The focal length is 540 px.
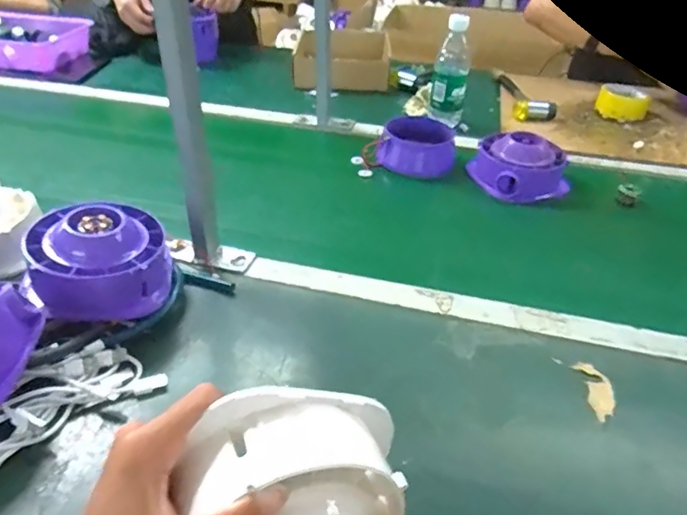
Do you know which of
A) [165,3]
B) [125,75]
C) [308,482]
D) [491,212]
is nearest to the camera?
[308,482]

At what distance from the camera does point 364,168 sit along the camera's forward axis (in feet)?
2.811

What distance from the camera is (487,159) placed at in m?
0.822

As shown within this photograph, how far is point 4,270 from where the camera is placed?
23.47 inches

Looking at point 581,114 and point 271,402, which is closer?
point 271,402

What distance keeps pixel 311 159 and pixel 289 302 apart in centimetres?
32.4

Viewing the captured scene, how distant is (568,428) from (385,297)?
0.226 metres

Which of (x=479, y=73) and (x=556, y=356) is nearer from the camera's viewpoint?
(x=556, y=356)

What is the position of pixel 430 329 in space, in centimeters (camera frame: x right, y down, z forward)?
(8.9, 7.4, 55.6)

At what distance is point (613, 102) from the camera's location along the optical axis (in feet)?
3.311

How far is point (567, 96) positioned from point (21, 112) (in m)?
1.053

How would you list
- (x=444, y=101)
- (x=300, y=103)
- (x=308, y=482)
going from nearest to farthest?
(x=308, y=482)
(x=444, y=101)
(x=300, y=103)

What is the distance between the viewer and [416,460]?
43.1 centimetres

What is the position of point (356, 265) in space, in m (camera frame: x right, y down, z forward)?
(0.018, 0.011, 0.745)

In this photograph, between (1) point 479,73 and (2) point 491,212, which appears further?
(1) point 479,73

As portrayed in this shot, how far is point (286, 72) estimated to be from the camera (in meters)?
1.143

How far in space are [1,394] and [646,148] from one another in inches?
37.35

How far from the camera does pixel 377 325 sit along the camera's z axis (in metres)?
0.559

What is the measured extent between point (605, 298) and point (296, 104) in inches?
26.70

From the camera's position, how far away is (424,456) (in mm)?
437

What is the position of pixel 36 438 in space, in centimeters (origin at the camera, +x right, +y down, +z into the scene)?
(-24.7, 14.5, 43.5)

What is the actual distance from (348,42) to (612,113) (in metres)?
0.569

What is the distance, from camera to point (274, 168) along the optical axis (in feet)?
2.615
